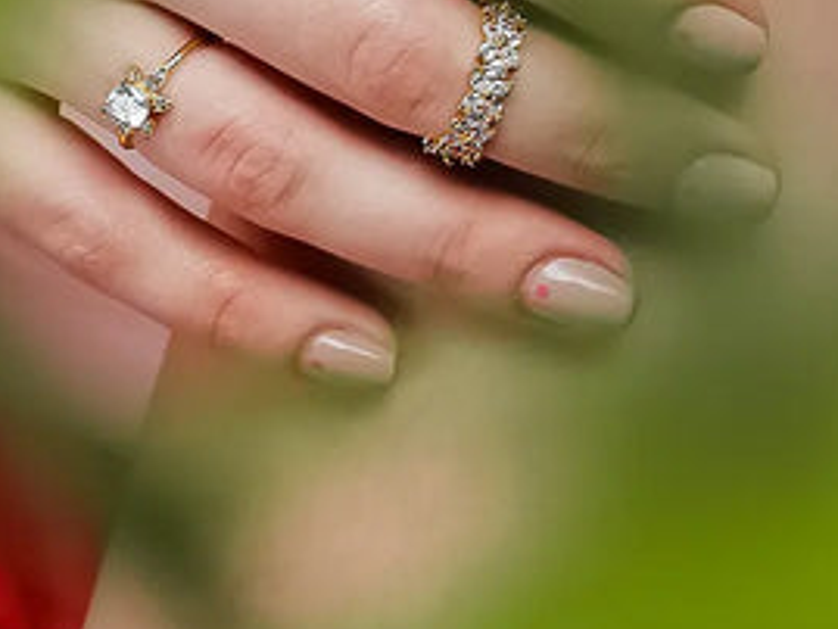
Q1. Figure out the length of the crystal-studded band ring seen at x=484, y=88. (in metres)
A1. 0.02 meters

